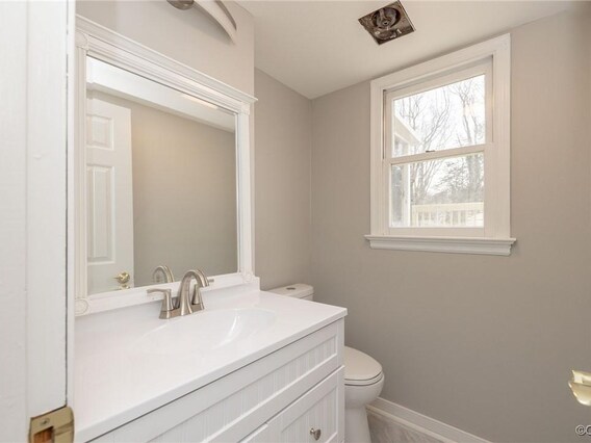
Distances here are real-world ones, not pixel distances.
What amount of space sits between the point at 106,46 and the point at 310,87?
4.51 feet

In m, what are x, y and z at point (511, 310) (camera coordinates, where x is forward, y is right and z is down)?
(1.39, 1.12, 0.46)

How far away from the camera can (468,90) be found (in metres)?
1.58

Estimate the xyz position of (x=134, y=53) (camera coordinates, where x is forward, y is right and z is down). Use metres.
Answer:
(1.01, -0.56, -0.59)

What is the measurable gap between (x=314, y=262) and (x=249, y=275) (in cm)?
91

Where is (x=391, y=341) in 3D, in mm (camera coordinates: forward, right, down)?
(1787, 633, 784)

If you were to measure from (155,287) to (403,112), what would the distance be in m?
1.77

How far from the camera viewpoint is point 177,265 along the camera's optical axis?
1160 millimetres

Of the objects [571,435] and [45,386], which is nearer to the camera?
[45,386]

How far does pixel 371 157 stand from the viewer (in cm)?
188

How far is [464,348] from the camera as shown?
1520 millimetres

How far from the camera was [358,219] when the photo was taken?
6.43 ft

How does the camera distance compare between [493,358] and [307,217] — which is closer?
[493,358]

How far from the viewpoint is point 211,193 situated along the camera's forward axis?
1.30 m

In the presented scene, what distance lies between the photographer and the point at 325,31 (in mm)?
1463

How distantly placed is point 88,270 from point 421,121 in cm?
189

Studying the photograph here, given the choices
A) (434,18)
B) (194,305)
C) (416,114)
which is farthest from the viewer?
(416,114)

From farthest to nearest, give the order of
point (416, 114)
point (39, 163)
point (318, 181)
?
point (318, 181) > point (416, 114) > point (39, 163)

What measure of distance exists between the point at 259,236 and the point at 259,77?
1.03 meters

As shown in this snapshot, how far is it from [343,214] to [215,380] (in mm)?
1534

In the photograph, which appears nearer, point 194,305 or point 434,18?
point 194,305

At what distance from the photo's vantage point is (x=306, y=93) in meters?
2.11

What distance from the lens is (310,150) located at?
221cm
